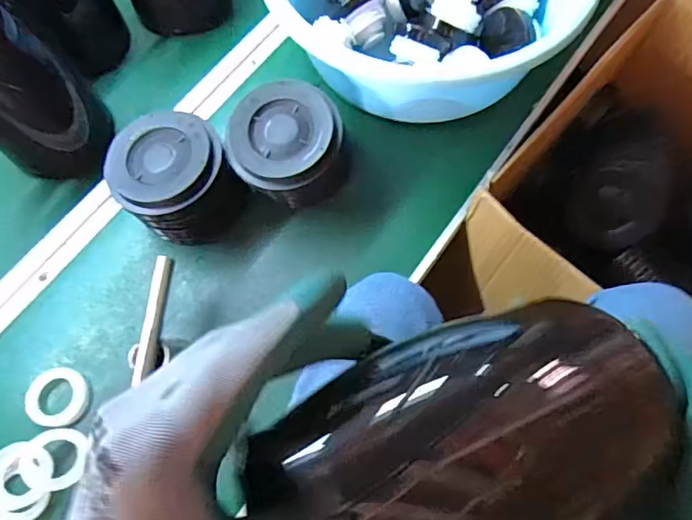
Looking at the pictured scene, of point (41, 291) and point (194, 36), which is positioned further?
point (194, 36)

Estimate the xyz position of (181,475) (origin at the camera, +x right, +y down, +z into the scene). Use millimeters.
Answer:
(-55, 72, 174)

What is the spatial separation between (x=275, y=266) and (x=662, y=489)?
0.426 meters

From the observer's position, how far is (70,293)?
1.951 feet

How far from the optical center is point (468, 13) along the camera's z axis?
656 mm

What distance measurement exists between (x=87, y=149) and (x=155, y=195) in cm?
18.4

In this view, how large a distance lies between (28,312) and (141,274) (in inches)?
5.14

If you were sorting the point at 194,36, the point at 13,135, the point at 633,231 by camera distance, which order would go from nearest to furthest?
1. the point at 13,135
2. the point at 633,231
3. the point at 194,36

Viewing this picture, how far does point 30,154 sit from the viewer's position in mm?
623

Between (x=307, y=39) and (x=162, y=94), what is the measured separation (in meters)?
0.253

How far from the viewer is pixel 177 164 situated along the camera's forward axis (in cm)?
55.9

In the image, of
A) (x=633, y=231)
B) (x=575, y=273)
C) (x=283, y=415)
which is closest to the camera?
(x=283, y=415)

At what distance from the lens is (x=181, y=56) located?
75.2 cm

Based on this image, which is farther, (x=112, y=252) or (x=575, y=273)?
(x=112, y=252)

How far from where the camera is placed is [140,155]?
0.562m

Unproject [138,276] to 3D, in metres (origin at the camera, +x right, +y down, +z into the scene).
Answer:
(-0.234, 0.020, 0.600)

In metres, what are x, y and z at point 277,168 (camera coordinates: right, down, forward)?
(-0.070, -0.093, 0.556)

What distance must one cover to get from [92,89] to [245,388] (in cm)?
63.5

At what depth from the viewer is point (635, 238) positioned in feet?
2.244

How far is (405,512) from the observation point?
209mm

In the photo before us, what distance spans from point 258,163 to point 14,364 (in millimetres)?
346

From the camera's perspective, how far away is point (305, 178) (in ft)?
1.839

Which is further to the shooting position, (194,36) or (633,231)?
(194,36)
